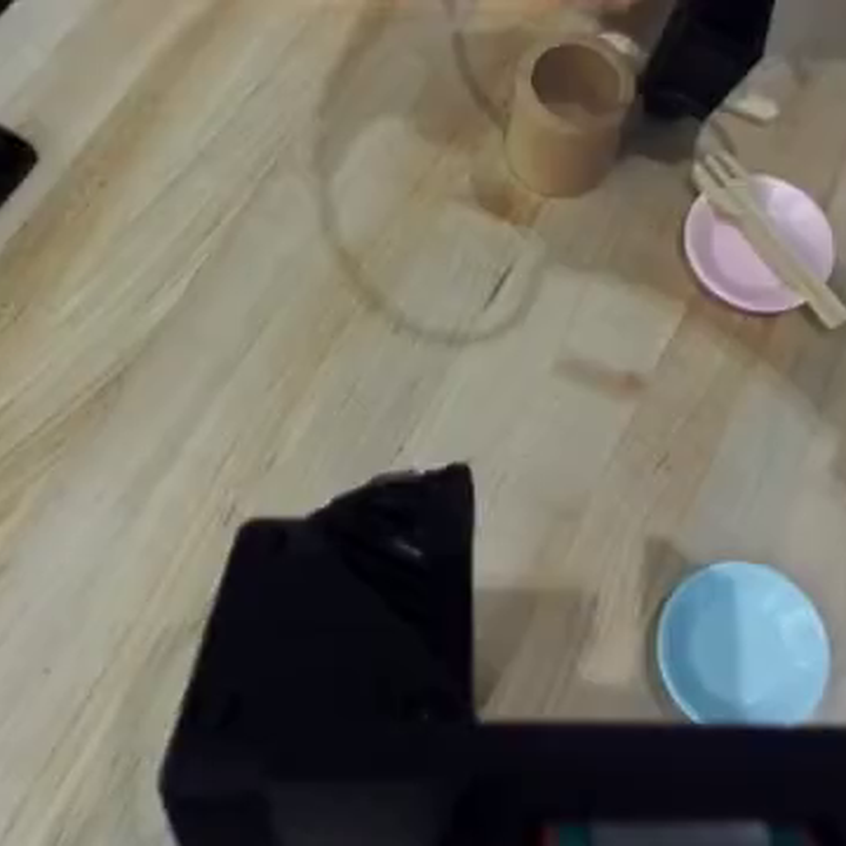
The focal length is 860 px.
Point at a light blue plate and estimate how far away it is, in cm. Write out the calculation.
Pixel: (743, 638)
Endpoints: (656, 640), (828, 645)
Apparent span = √((828 - 656)² + (645 - 640)²) = 172 px
True span ≈ 7.9 cm
Depth = focal length × true span / apparent span = 860 × 7.9 / 172 = 39.5 cm
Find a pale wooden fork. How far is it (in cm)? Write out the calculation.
Pixel: (722, 177)
Endpoints: (706, 156), (832, 328)
Apparent span = √((832 - 706)² + (328 - 156)²) = 213 px
True span ≈ 11.3 cm
Depth = focal length × true span / apparent span = 860 × 11.3 / 213 = 45.6 cm
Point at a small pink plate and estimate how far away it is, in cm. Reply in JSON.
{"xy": [732, 271], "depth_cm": 44.9}
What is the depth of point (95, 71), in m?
0.466
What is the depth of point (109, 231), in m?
0.439
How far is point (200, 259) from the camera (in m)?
0.438
